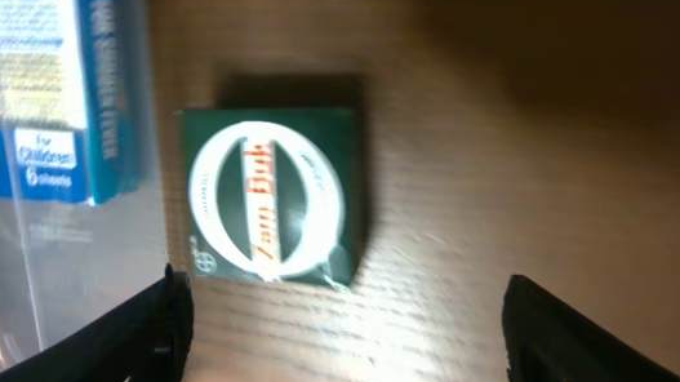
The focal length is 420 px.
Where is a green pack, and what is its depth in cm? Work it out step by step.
Location: (271, 158)
Edges: (270, 110), (272, 280)
Apparent size = sqrt((272 - 270)^2 + (280 - 110)^2) = 170 px
Real size ≈ 6.1 cm
Distance from the camera = focal length * real size / apparent size = 420 * 6.1 / 170 = 15.1 cm
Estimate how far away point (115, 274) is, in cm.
19.8
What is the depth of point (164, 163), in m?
0.181
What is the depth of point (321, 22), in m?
0.154
